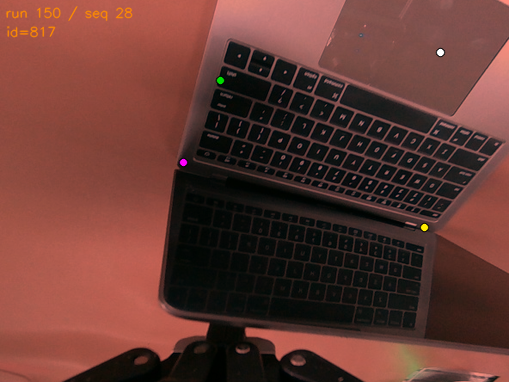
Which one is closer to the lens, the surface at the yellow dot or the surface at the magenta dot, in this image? the surface at the magenta dot
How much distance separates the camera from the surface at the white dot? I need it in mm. 264 millimetres
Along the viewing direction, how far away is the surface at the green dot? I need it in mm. 258 millimetres
